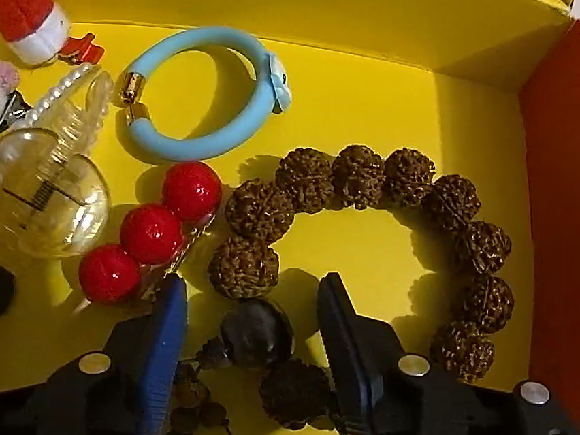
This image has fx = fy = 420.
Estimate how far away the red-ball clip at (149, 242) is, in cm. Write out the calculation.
Physical size ≈ 5.4 cm
Edge pixels: (91, 301), (216, 175)
Apparent size = √((216 − 91)² + (301 − 175)²) = 177 px
Distance from the camera = focal length × physical size ÷ apparent size = 420 × 5.4 ÷ 177 = 12.8 cm
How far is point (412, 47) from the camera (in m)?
0.157
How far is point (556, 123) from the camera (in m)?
0.128
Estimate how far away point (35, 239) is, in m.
0.108
